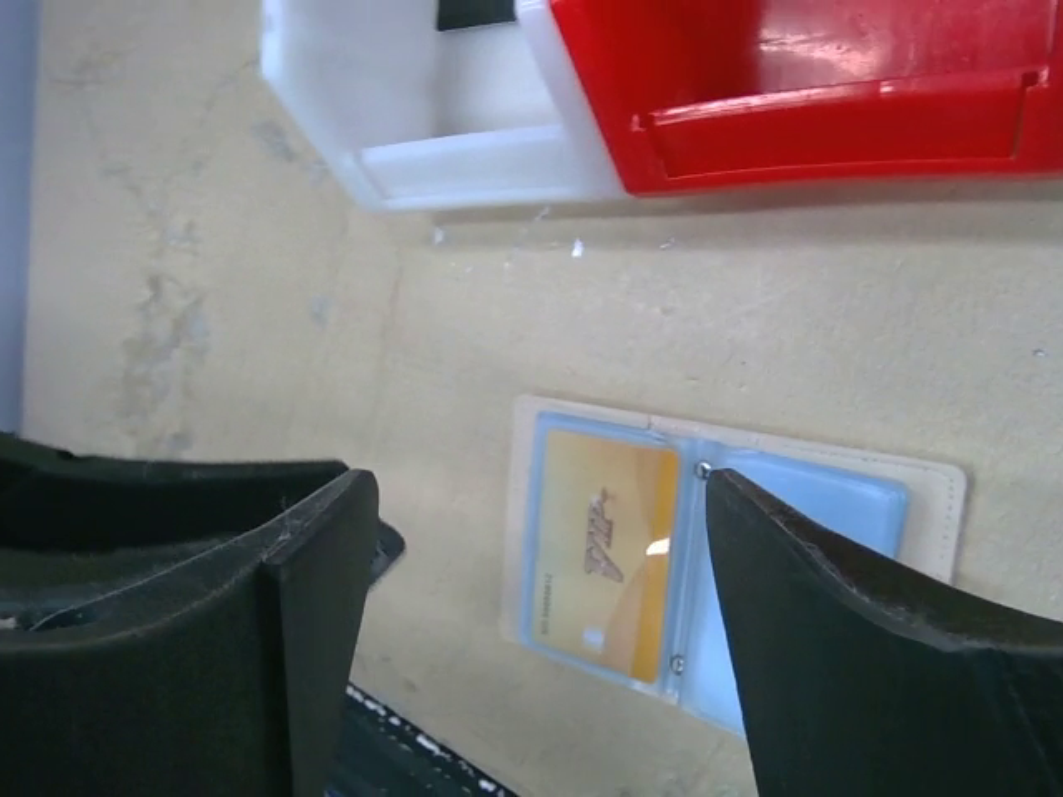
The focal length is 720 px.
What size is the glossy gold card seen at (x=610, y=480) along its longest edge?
8.8 cm.
